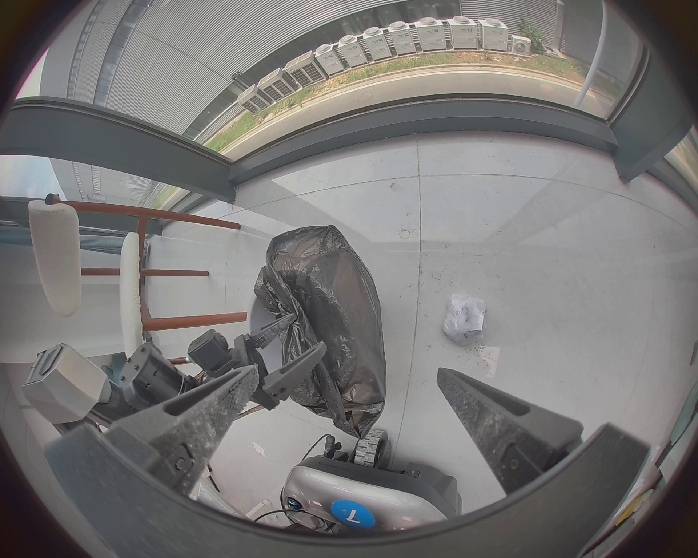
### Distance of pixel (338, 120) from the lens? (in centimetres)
47.1

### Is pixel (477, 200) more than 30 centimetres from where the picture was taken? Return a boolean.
True

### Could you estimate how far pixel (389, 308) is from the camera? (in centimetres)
46.2

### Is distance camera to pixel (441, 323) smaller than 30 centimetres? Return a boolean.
False

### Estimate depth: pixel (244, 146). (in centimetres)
58.8

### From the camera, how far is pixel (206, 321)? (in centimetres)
40.3

